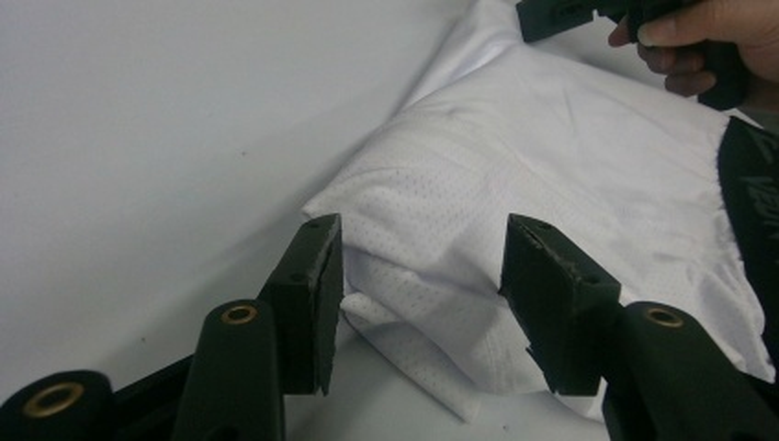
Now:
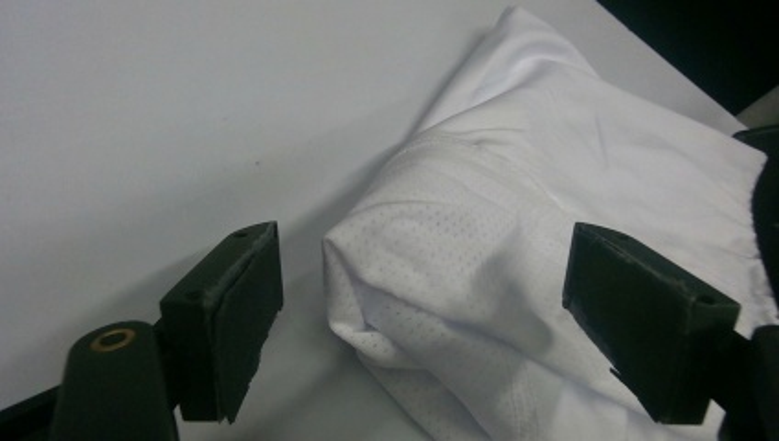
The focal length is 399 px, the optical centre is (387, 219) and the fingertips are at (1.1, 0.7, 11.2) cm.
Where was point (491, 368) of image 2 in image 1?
[465, 314]
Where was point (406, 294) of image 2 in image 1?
[379, 251]
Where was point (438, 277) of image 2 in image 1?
[407, 234]
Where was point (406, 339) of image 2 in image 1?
[386, 294]
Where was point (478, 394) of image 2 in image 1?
[458, 341]
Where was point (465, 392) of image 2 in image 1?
[448, 344]
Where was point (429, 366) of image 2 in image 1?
[410, 319]
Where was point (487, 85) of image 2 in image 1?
[461, 67]
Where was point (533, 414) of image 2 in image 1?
[507, 354]
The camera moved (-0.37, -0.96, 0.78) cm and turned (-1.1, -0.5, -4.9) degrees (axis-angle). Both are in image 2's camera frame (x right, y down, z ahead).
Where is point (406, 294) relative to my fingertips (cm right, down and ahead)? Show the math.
Same point in image 1: (379, 251)
Lens distortion: small
With the camera's turn undone = (379, 251) rotated by (1.1, 0.5, 4.9) degrees = (380, 243)
Parallax in y = 243 - 294 = -51 px
Pixels from centre = 243 - 219 = 24 px
Depth = (focal length * move down - pixels from centre * move ahead) / parallax = (399 * (-0.96) - 24 * 0.78) / (-51) = (-383.04 - 18.72) / (-51) = -401.76 / (-51) = 7.9 cm
Right of the camera = (x - centre x) * depth / focal length = (406 - 387) * 7.9 / 399 = 0.4 cm
Down from the camera = (y - centre y) * depth / focal length = (294 - 219) * 7.9 / 399 = 1.5 cm
Offset = (right, down, depth) - fingertips = (0.4, 1.5, 7.9) - (1.1, 0.7, 11.2) = (-0.7, 0.8, -3.3) cm
Between the fingers? maybe
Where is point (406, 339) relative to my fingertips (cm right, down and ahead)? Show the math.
Same point in image 1: (386, 294)
Lens distortion: small
With the camera's turn undone = (386, 294) rotated by (1.1, 0.5, 4.9) degrees = (383, 286)
Parallax in y = 286 - 339 = -53 px
Pixels from centre = 286 - 219 = 67 px
Depth = (focal length * move down - pixels from centre * move ahead) / parallax = (399 * (-0.96) - 67 * 0.78) / (-53) = (-383.04 - 52.26) / (-53) = -435.3 / (-53) = 8.2 cm
Right of the camera = (x - centre x) * depth / focal length = (406 - 387) * 8.2 / 399 = 0.4 cm
Down from the camera = (y - centre y) * depth / focal length = (339 - 219) * 8.2 / 399 = 2.5 cm
Offset = (right, down, depth) - fingertips = (0.4, 2.5, 8.2) - (1.1, 0.7, 11.2) = (-0.7, 1.8, -3.0) cm
Between the fingers? maybe
